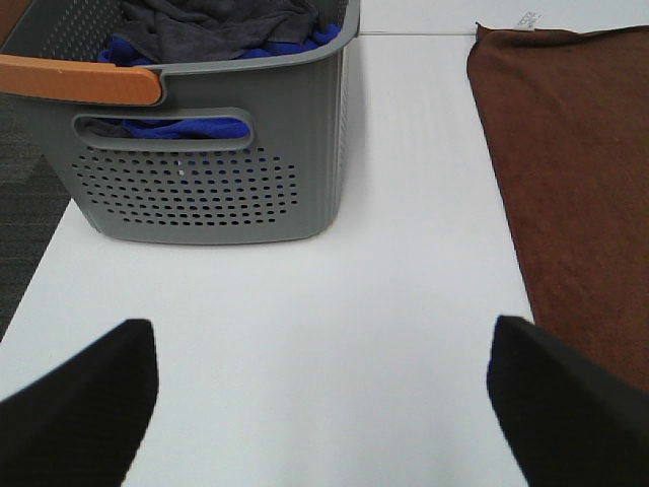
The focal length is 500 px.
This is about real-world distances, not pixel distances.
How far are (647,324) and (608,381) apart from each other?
14.43 inches

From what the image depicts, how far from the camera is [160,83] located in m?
0.299

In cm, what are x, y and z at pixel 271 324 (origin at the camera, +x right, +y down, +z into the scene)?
(-4.1, 8.2, 39.9)

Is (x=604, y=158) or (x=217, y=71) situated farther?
(x=604, y=158)

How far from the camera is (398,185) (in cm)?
49.7

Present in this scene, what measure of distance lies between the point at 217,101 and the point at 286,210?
12.2cm

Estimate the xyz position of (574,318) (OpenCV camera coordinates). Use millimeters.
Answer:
(197, 76, 395)

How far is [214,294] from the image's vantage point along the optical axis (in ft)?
1.374

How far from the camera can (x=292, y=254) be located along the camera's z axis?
17.50 inches

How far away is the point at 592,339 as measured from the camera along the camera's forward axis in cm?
38.3

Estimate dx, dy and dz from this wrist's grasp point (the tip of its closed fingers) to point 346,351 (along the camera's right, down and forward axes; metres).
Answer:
(0.018, 0.068, 0.262)

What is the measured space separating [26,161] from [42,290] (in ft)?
4.045

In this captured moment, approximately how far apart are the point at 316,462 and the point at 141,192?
0.767ft

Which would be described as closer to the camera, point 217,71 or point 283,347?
point 217,71

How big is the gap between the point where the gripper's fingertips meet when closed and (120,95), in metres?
0.244

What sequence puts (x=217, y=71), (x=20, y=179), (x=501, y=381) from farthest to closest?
1. (x=20, y=179)
2. (x=217, y=71)
3. (x=501, y=381)

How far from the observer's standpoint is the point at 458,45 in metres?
0.660

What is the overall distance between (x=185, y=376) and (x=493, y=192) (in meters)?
0.325

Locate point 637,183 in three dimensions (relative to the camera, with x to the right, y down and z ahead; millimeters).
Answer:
(305, -37, 490)

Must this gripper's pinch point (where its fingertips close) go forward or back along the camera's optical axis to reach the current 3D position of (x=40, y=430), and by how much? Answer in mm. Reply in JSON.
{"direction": "back", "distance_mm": 48}

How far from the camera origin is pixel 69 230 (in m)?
0.468

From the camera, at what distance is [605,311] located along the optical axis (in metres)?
0.399

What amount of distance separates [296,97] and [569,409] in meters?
0.268

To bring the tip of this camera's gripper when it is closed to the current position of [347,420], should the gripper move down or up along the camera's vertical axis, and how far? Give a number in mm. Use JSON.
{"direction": "down", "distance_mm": 106}

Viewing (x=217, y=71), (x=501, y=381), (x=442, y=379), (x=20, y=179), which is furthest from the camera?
(x=20, y=179)

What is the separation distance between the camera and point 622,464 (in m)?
0.073

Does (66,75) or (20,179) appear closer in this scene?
(66,75)
